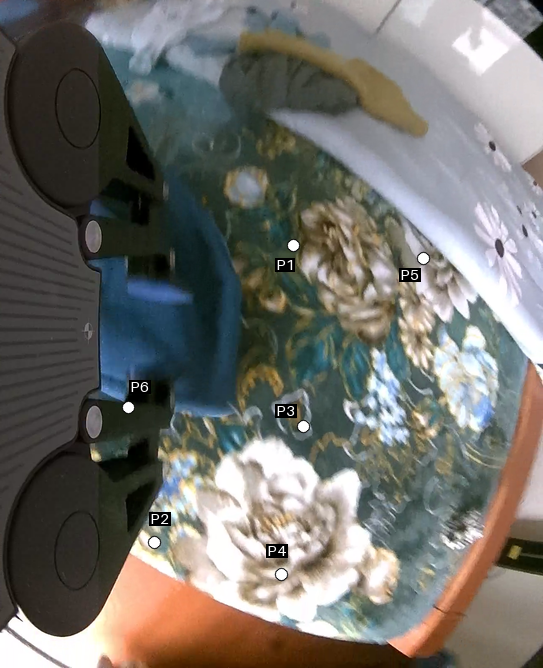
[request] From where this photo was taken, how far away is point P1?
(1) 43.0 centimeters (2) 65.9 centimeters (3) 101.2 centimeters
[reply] (1)
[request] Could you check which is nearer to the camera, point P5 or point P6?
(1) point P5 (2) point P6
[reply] (2)
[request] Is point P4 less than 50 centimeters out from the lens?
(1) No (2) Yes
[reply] (2)
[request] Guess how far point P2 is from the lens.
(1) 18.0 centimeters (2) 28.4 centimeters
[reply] (2)
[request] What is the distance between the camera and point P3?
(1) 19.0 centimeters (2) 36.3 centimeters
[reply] (2)
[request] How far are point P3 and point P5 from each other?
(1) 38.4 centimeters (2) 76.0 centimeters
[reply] (1)
